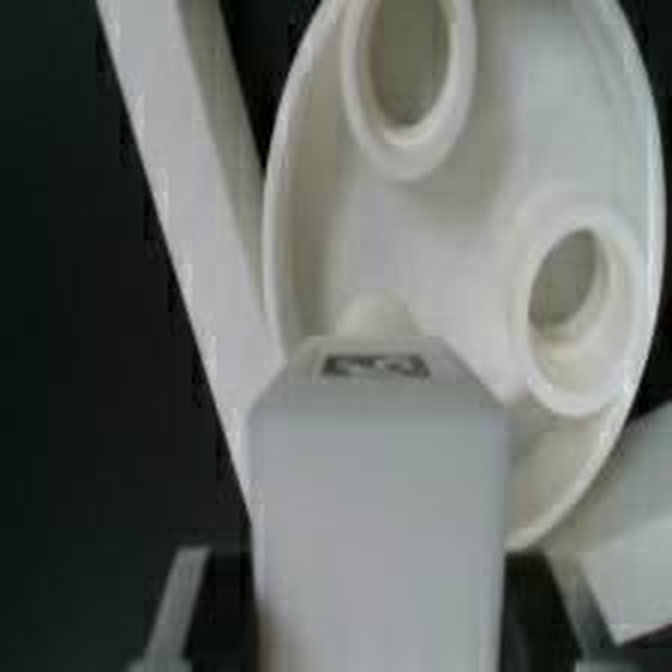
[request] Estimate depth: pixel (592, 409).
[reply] about 0.132 m
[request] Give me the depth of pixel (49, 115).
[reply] about 0.165 m
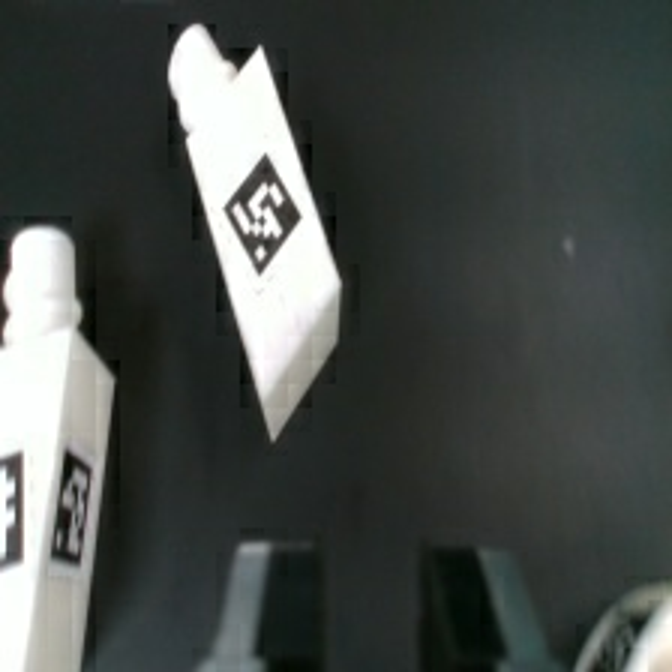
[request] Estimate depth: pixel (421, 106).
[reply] about 0.222 m
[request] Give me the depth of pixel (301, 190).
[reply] about 0.170 m
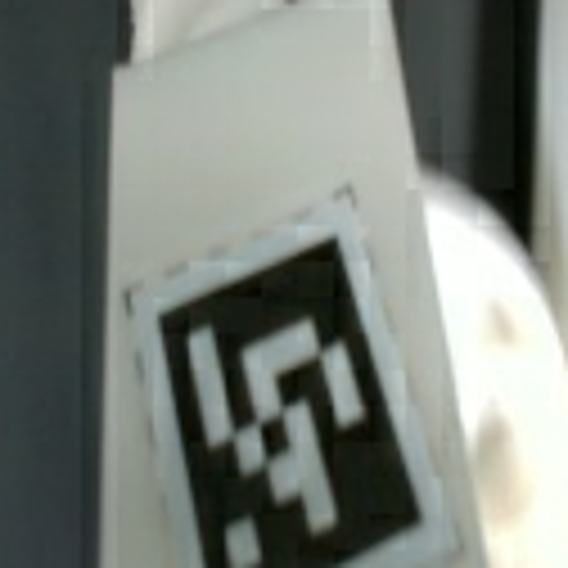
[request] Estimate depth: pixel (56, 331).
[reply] about 0.179 m
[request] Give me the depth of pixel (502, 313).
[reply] about 0.185 m
